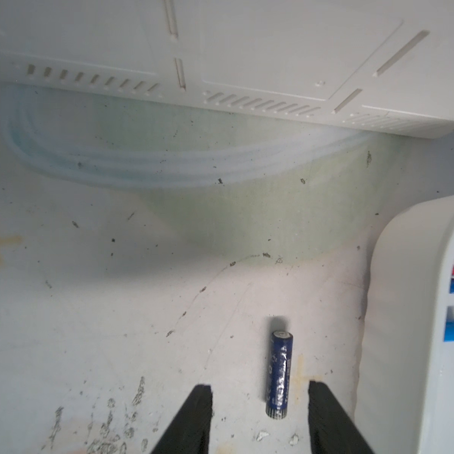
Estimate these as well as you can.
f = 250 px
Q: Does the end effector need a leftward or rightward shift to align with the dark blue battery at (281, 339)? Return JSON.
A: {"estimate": "right"}
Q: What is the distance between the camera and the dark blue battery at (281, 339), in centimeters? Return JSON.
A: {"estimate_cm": 15.1}
